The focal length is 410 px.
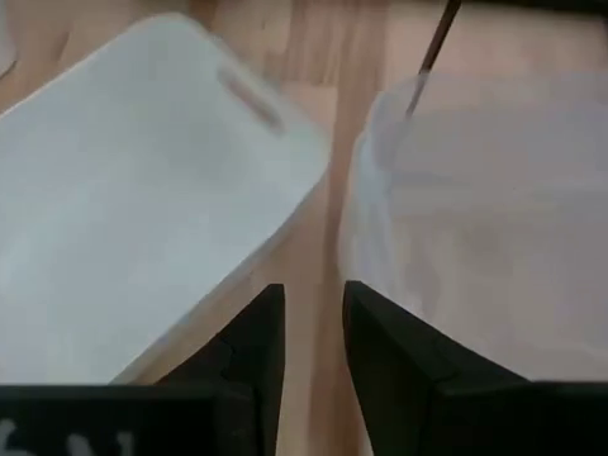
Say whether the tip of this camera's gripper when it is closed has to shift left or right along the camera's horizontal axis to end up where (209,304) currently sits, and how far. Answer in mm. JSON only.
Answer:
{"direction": "left", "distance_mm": 63}

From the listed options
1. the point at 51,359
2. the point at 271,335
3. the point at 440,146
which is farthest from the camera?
the point at 440,146

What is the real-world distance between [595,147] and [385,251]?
0.201m

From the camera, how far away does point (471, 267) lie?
28.7 cm

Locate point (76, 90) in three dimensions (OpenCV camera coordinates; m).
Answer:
(-0.165, -0.100, 0.284)

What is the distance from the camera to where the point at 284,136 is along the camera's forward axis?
317 millimetres

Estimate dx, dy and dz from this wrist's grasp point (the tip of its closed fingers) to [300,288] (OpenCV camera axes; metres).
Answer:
(-0.004, 0.021, 0.163)

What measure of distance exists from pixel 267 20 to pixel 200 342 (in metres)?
0.278

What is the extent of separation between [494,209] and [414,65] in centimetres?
14.2

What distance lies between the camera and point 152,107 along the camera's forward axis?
308 millimetres

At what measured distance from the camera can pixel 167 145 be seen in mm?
300

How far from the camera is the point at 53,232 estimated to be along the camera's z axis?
26.4cm

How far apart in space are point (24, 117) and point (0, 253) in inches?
3.85

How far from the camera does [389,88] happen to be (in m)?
0.347

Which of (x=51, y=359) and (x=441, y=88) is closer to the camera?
(x=51, y=359)

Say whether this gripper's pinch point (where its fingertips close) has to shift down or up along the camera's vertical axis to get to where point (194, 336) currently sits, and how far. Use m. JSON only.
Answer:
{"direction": "down", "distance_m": 0.049}

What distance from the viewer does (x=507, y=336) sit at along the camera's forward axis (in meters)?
0.264

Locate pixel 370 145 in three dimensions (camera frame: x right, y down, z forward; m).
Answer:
(0.050, -0.064, 0.320)

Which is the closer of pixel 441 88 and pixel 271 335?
pixel 271 335

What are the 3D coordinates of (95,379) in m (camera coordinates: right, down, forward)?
(-0.123, 0.090, 0.231)

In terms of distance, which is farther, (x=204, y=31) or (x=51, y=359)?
(x=204, y=31)

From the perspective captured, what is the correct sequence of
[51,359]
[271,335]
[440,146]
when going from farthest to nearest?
[440,146] → [51,359] → [271,335]

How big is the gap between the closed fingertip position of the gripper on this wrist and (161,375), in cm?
17.3

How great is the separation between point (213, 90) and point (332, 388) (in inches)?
9.35

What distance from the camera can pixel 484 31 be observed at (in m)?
0.385

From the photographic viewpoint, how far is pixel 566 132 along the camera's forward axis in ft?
1.139

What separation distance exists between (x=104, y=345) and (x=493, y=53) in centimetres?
39.1
